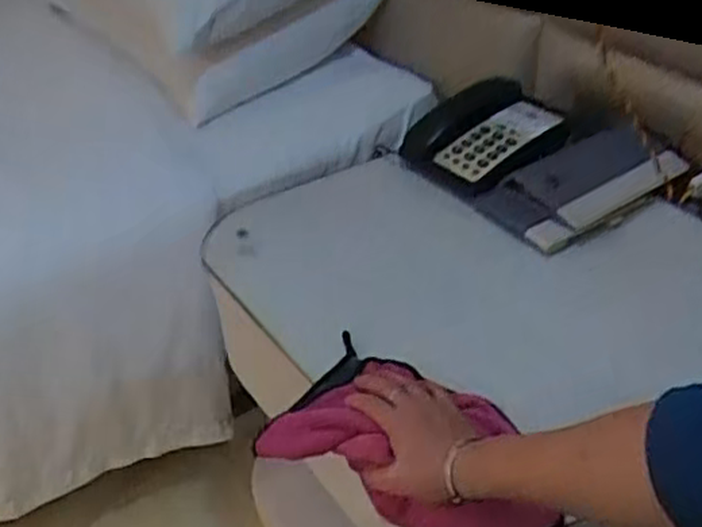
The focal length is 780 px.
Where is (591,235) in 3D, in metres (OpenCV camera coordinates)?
(0.310, -0.036, 1.023)

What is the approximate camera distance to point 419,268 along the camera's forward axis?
120.3 centimetres

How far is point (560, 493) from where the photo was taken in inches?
24.56

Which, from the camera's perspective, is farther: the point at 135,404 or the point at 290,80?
the point at 290,80

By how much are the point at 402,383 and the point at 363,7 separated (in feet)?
3.237

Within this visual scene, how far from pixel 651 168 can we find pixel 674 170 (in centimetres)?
3.4

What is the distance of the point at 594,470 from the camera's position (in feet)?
1.984

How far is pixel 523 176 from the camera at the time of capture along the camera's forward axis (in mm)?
1074

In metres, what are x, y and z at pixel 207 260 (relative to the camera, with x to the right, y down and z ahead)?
(-0.195, -0.005, 1.043)

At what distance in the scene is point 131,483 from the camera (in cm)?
131.5

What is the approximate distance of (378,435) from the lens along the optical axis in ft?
2.390

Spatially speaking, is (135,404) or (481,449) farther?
(135,404)

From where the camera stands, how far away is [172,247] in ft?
4.082

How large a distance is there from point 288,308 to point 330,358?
0.128 metres

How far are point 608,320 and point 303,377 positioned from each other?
0.427 metres

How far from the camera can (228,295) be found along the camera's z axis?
93.4cm

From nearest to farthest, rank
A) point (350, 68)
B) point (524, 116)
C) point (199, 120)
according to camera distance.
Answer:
1. point (524, 116)
2. point (199, 120)
3. point (350, 68)

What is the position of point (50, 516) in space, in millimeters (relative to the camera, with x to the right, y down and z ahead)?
(-496, 419, 1259)

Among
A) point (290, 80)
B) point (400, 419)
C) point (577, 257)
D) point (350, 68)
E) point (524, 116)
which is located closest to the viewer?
point (400, 419)

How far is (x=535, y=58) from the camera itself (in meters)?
1.252

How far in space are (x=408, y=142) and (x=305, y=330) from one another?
31.4cm

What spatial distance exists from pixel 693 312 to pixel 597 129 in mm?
290

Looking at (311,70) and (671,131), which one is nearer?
(671,131)
